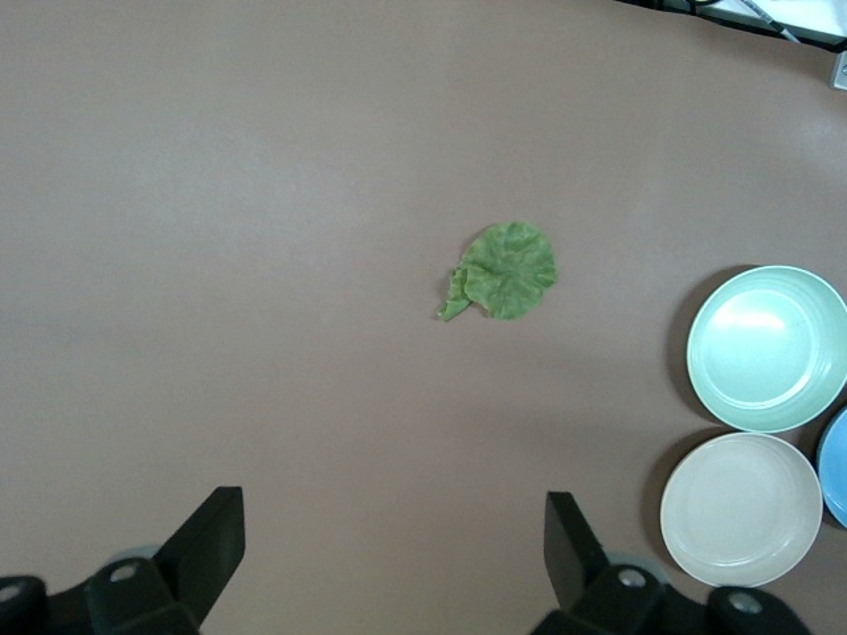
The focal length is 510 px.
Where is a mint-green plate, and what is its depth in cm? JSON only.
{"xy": [769, 334], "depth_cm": 61.0}
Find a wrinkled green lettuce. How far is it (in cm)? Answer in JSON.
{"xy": [504, 274], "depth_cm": 59.8}
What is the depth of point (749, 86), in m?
0.591
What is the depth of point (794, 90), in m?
0.592
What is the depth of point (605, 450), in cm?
62.9
